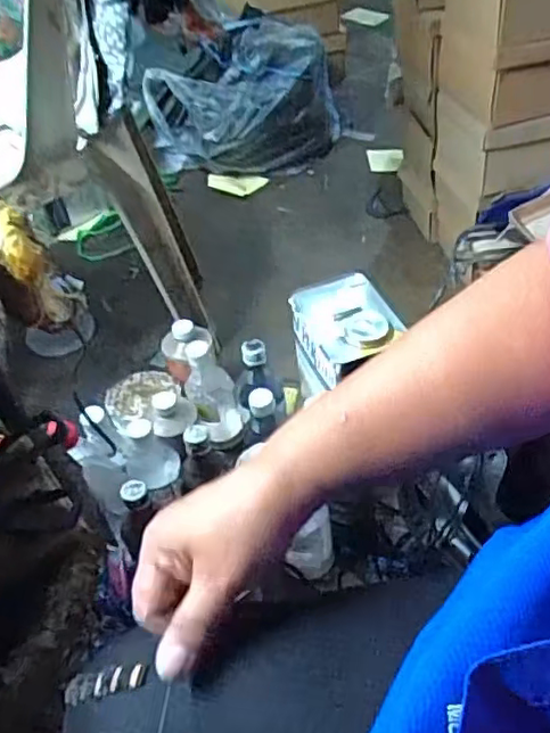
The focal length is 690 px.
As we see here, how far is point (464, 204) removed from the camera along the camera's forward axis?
1173 millimetres

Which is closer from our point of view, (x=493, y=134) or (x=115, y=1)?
(x=115, y=1)

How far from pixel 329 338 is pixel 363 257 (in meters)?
0.587

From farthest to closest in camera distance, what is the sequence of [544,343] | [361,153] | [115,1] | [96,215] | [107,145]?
[361,153] → [96,215] → [107,145] → [115,1] → [544,343]

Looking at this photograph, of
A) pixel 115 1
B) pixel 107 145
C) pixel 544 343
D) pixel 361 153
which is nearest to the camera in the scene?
pixel 544 343

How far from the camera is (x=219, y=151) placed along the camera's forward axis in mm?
1531

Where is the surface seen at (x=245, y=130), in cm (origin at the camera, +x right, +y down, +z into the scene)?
(-5.7, -48.7, 150.4)

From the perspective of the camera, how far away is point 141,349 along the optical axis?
1226mm

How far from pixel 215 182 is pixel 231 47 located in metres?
0.265

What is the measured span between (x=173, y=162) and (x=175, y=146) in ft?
0.115

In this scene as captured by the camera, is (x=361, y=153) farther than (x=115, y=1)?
Yes

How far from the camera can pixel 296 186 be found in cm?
155.5

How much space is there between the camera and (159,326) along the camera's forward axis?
124.0cm

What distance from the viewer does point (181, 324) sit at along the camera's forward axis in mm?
1004

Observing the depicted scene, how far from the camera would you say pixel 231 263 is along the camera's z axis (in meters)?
1.345

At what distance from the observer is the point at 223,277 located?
1.317 metres

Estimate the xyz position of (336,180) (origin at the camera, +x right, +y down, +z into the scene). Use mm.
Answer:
(139, -405, 1558)

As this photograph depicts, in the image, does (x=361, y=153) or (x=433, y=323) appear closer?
(x=433, y=323)

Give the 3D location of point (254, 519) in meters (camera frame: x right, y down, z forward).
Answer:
(-0.010, 0.078, 0.345)

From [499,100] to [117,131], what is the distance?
1.725ft

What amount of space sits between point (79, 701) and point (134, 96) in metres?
1.435

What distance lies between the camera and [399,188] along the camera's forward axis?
1.464 m

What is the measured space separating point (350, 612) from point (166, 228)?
2.547ft
